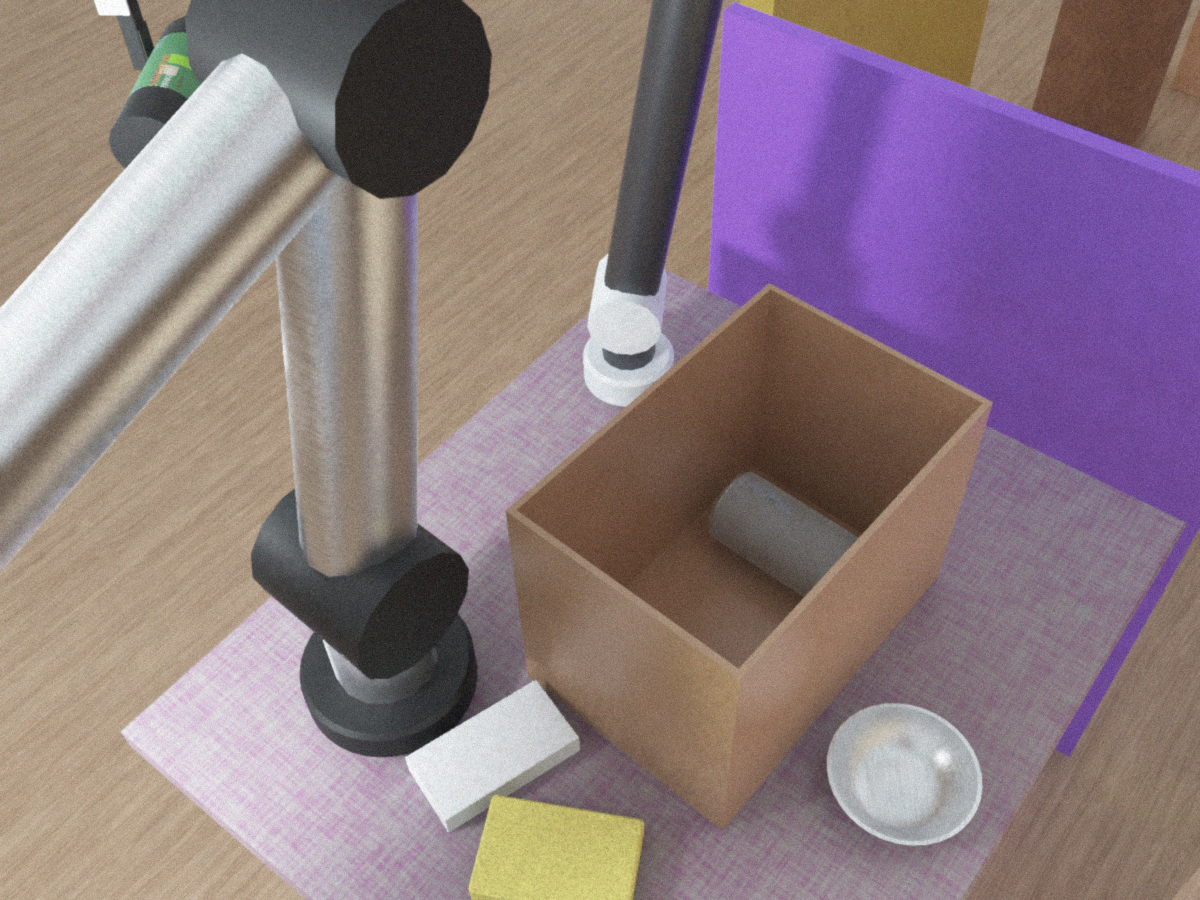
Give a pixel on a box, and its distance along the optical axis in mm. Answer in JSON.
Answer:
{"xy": [492, 754], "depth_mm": 940}

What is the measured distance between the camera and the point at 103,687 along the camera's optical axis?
69.75 inches

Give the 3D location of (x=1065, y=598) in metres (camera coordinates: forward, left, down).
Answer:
(1.045, -0.393, 0.125)

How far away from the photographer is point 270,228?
0.612 meters

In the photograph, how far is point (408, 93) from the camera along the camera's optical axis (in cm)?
60.7

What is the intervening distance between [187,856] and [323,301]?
1163 mm

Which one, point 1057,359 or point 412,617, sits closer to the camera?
point 412,617

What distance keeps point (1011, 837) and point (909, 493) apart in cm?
94.1

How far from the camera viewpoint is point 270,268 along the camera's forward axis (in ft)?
7.724

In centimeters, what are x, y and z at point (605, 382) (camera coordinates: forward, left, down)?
(117.9, -0.5, -6.4)

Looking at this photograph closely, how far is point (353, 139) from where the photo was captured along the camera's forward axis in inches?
23.39

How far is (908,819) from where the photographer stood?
3.013 ft

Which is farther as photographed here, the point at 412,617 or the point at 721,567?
the point at 721,567

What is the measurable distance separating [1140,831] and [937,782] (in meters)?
0.829

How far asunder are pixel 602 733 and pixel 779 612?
0.185 metres

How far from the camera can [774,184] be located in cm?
135.0

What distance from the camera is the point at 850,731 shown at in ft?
3.098

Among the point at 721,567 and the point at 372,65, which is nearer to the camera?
the point at 372,65
